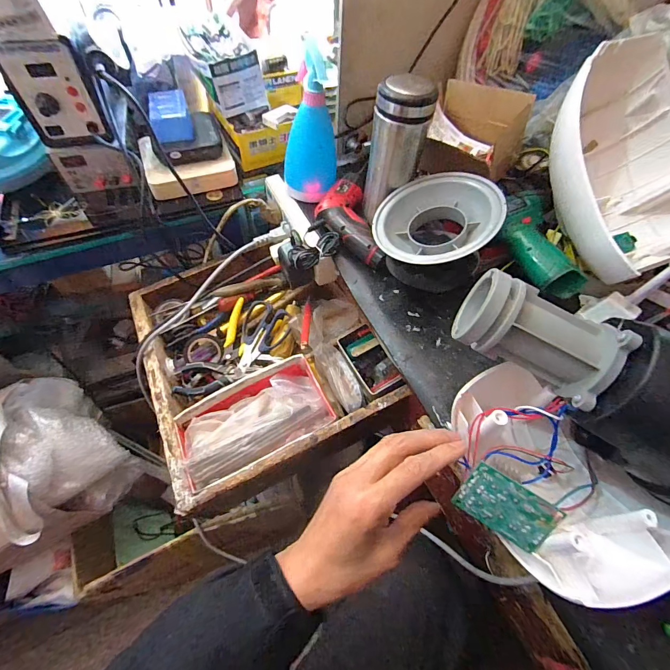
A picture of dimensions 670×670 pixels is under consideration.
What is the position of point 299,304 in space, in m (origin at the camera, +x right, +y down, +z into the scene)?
(-0.063, -0.055, 0.644)

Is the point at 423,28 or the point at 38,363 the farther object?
the point at 38,363

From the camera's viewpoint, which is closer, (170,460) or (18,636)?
(170,460)

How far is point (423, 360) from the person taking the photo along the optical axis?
0.448 meters

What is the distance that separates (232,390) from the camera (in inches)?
20.98

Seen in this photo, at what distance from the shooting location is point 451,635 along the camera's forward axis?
44.6 centimetres

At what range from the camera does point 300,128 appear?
0.520m

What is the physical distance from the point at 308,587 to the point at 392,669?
0.858 ft

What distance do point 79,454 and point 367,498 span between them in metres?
0.612

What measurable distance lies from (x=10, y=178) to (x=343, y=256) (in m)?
0.522

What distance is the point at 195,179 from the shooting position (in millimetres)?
582

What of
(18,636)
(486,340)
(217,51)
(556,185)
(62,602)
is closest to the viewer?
(486,340)

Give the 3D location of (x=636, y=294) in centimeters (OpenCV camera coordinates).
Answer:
(36.6, -5.0, 43.9)

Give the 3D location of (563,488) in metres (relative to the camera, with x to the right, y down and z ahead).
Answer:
(0.225, 0.151, 0.355)

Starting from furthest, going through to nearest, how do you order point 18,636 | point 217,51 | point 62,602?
point 18,636
point 62,602
point 217,51

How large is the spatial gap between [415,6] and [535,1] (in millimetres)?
169

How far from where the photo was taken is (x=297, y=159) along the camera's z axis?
54.6 cm

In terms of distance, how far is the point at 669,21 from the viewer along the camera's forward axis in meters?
0.417

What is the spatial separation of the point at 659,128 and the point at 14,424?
1.064 metres

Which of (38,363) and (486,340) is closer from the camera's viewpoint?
(486,340)

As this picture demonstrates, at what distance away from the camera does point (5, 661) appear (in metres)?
0.875

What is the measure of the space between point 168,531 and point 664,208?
1.179 m

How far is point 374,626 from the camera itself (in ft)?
1.445
